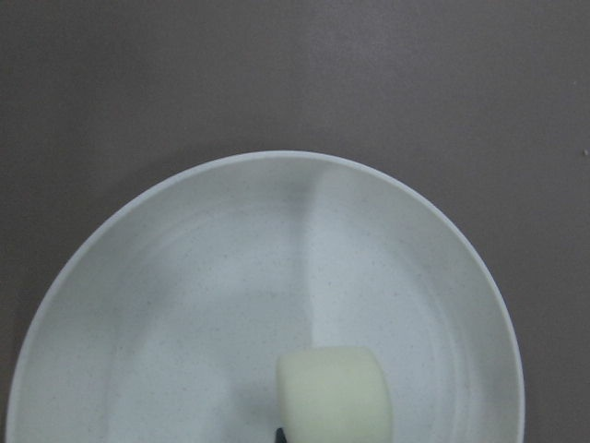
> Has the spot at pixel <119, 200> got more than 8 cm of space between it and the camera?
Yes
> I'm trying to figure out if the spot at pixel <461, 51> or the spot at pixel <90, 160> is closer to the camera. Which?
It looks like the spot at pixel <90, 160> is nearer.
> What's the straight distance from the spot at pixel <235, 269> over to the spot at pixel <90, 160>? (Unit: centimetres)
They're about 7.9 cm apart.
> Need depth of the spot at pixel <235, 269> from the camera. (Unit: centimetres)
18.9 cm from the camera.
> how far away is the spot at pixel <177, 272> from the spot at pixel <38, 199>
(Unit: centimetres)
I'd say 6.6 cm.
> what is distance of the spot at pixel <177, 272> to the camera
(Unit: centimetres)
Approximately 18.2 cm.
